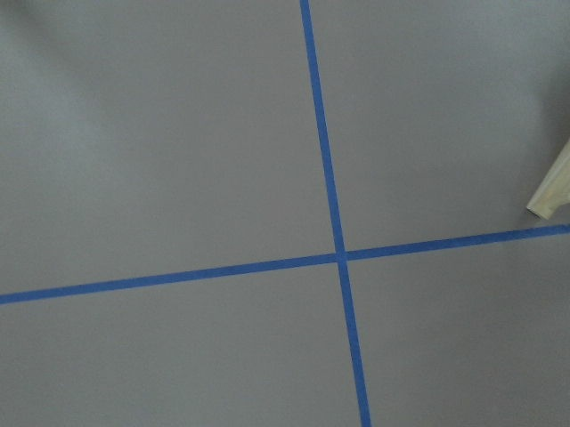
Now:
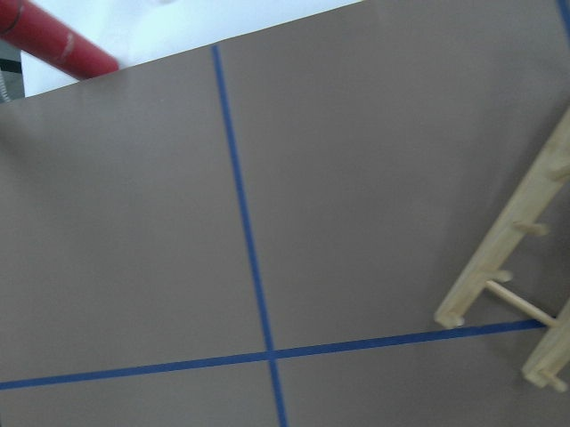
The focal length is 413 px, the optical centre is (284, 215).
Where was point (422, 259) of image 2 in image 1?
[509, 155]
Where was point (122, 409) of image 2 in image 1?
[155, 324]
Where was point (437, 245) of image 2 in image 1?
[525, 140]
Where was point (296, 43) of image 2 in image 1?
out of view
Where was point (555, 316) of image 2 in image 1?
out of view
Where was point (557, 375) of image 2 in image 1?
out of view
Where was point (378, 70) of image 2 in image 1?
out of view
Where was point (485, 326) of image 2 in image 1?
out of view
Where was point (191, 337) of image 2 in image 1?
[247, 238]
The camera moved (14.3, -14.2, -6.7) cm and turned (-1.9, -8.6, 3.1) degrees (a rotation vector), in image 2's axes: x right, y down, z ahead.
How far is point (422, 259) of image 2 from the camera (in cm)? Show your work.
In image 1: (509, 155)
Lens distortion: small
Without the rotation = (509, 155) rotated by (1.9, 8.6, -3.1) degrees = (595, 119)
Disparity in x = 595 - 422 = 173 px
Pixels from centre = 595 - 284 = 311 px
Depth = (focal length * move right - pixels from centre * move ahead) / disparity = (413 * 14.3 - 311 * (-6.7)) / 173 = (5905.9 - (-2083.7)) / 173 = 7989.6 / 173 = 46.2 cm
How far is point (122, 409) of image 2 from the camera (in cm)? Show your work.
In image 1: (155, 324)
Lens distortion: small
Without the rotation = (155, 324) rotated by (1.9, 8.6, -3.1) degrees = (227, 311)
Disparity in x = 227 - 122 = 105 px
Pixels from centre = 227 - 284 = -57 px
Depth = (focal length * move right - pixels from centre * move ahead) / disparity = (413 * 14.3 - (-57) * (-6.7)) / 105 = (5905.9 - 381.9) / 105 = 5524 / 105 = 52.6 cm
